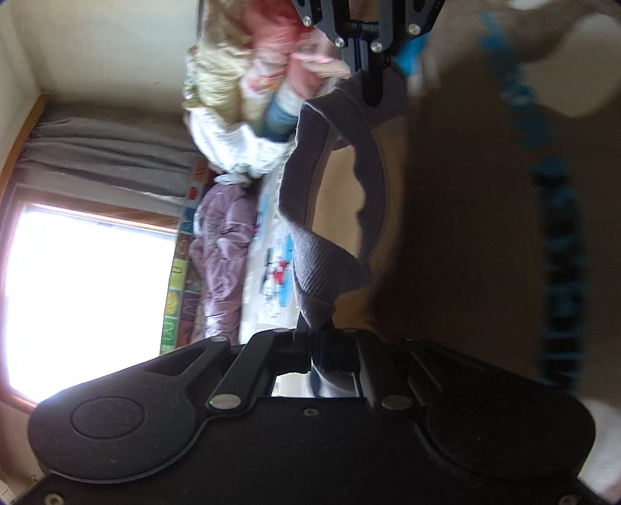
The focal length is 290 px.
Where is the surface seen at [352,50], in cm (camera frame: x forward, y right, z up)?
(15.7, 2.7, 13.1)

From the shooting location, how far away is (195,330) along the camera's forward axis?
1502 millimetres

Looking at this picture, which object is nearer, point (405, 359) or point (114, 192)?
point (405, 359)

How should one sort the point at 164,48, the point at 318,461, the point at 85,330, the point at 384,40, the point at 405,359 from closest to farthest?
the point at 318,461
the point at 405,359
the point at 384,40
the point at 164,48
the point at 85,330

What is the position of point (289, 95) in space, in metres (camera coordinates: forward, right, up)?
(0.748, -0.065, 0.444)

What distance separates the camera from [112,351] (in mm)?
1413

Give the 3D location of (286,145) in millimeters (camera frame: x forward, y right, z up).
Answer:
(913, -87, 348)

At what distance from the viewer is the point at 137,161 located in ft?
5.144

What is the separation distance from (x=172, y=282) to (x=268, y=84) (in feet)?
4.127

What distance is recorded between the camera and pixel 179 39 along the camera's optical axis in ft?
3.672

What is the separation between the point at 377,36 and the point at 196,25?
1.489m

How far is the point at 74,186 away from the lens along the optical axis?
55.33 inches

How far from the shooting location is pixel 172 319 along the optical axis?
1.513 m

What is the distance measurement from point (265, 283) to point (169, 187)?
4.027ft

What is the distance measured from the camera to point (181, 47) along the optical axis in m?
1.177

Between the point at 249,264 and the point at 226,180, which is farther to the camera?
the point at 226,180

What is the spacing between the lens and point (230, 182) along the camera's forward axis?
1.425 m

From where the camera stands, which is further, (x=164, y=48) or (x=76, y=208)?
(x=76, y=208)

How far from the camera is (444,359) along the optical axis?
8.0 cm

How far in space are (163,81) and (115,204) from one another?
837mm

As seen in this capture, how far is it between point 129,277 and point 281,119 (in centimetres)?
140.7

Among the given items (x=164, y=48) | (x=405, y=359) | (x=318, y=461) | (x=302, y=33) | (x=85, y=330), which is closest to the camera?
(x=318, y=461)

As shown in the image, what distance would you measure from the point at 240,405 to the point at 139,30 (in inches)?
70.49
